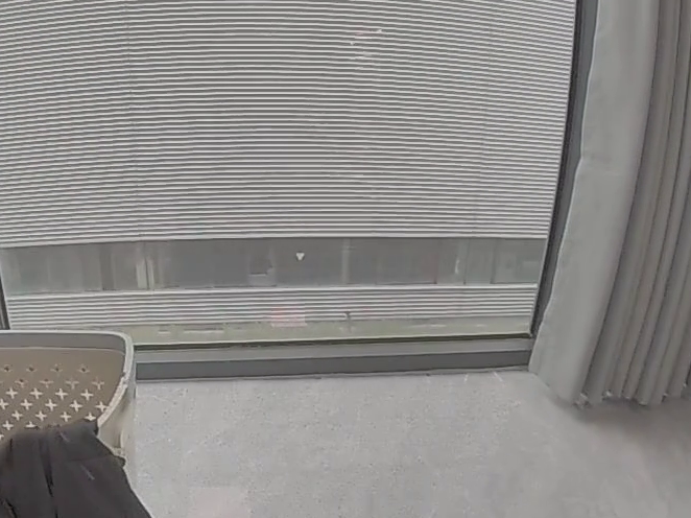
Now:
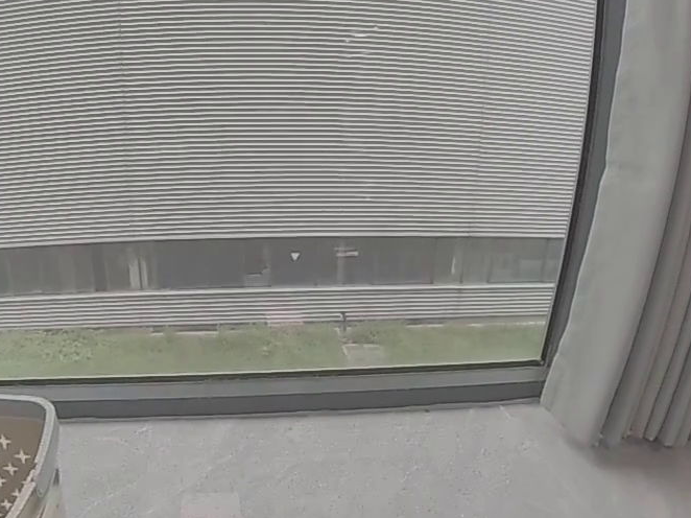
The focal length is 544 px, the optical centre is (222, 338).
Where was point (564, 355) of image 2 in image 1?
[547, 325]
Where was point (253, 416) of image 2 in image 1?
[273, 378]
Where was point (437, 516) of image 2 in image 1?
[437, 456]
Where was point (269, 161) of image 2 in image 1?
[289, 153]
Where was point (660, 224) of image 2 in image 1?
[626, 205]
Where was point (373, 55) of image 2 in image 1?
[379, 62]
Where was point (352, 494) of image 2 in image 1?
[363, 439]
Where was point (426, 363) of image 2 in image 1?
[426, 335]
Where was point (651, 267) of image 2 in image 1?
[620, 243]
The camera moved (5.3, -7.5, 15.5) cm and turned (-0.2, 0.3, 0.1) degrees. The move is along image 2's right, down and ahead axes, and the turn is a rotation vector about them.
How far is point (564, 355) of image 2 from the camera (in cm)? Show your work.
Match in image 1: (547, 325)
Lens distortion: too large to triangulate
Depth: about 102.1 cm
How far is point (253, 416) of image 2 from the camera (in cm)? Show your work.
Match in image 1: (273, 378)
Lens distortion: small
With the camera's turn undone = (273, 378) rotated by (0.2, -0.3, -0.1) degrees = (270, 376)
Shift in y = 376 - 416 = -40 px
Pixels from centre = 376 - 338 = 38 px
Depth = (focal length * move down - pixels from centre * move ahead) / shift = (544 * (-7.5) - 38 * 15.5) / (-40) = (-4080 - 589) / (-40) = -4669 / (-40) = 116.7 cm
